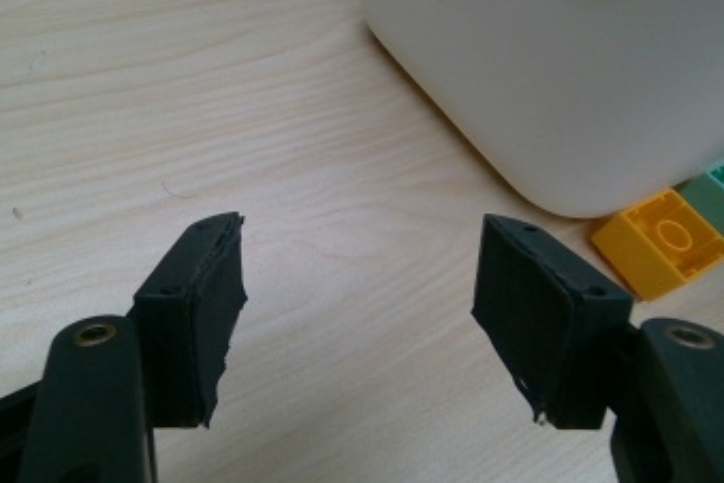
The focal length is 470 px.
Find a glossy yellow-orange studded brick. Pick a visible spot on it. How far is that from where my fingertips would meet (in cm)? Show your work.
Where the fingertips would meet: at (362, 257), depth ≈ 11.4 cm
Glossy yellow-orange studded brick: at (656, 240), depth ≈ 17.0 cm
Ahead = object depth − fingertip depth = 17.0 − 11.4 = 5.6 cm
Right of the fingertips ≈ 11.4 cm
Down from the fingertips ≈ -0.2 cm
Straight-line distance = √(ahead² + right² + down²) = √(5.6² + 11.4² + (-0.2)²) = 12.7 cm
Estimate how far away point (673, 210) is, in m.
0.178
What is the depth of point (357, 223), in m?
0.181
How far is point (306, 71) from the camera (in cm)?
22.5
